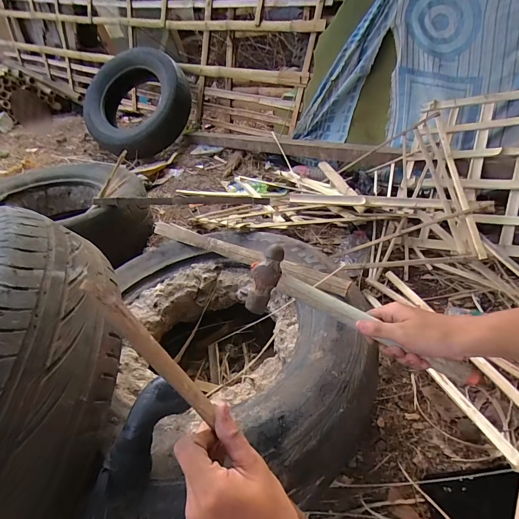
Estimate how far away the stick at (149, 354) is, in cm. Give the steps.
Edges: (85, 279), (214, 424)
Real span ≈ 15.0 cm
Apparent span = √((214 − 85)² + (424 − 279)²) = 194 px
Focal length ≈ 340 px
Depth = focal length × real span ÷ apparent span = 340 × 15.0 ÷ 194 = 26.3 cm
